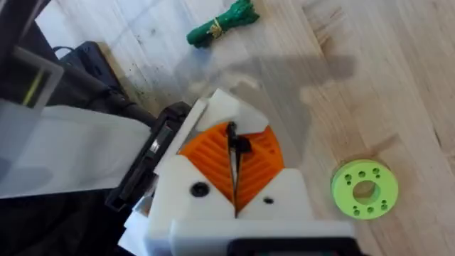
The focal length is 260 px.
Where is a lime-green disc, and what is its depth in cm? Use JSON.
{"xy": [365, 208], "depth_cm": 37.7}
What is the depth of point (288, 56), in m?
0.366
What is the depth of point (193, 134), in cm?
21.1
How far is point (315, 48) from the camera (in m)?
0.360
